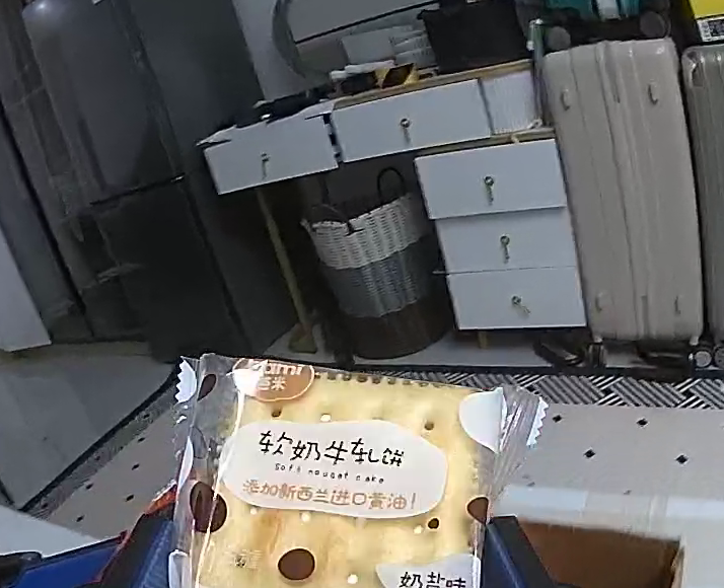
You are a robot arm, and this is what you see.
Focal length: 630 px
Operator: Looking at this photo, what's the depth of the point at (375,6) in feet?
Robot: 6.2
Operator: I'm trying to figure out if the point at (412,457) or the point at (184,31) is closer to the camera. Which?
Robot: point at (412,457)
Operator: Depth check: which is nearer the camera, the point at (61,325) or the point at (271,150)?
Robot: point at (271,150)
